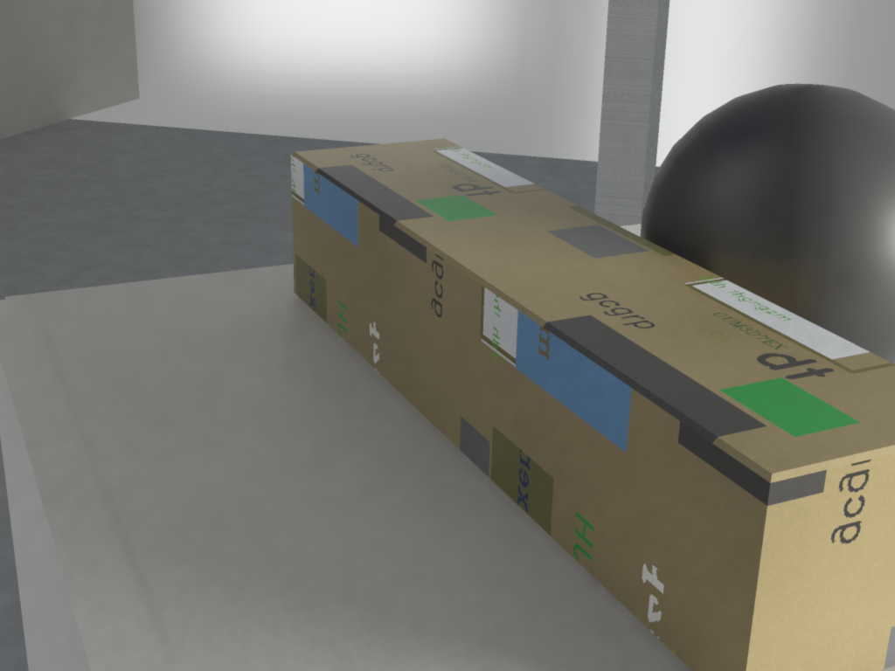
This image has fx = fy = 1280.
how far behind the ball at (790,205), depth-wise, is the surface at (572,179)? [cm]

The gap is 449.1 cm.

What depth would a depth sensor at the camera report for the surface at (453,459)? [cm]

The depth is 25.1 cm.

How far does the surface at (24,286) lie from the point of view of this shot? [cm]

It's about 354.3 cm away.

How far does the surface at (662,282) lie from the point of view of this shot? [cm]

Its depth is about 23.4 cm.

